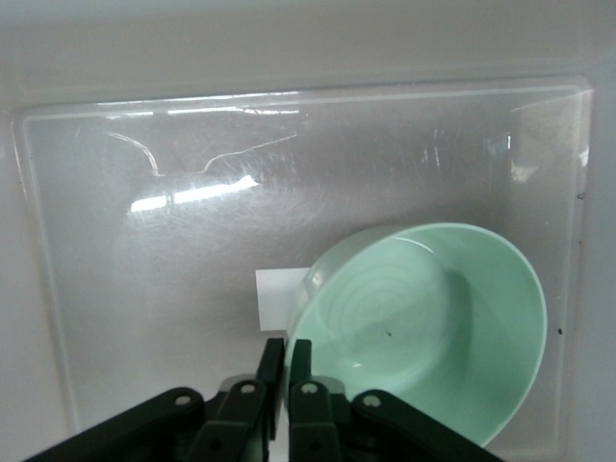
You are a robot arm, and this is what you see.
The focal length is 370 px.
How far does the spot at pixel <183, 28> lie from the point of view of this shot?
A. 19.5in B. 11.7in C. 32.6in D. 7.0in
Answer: D.
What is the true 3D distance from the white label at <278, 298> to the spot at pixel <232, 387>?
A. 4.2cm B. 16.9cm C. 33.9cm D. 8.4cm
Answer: D.
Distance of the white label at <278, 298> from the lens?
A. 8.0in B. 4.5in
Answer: A.
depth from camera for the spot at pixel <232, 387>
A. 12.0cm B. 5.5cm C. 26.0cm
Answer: A.
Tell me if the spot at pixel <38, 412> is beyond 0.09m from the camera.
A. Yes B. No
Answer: A.
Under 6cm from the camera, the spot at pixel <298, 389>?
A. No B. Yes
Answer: A.
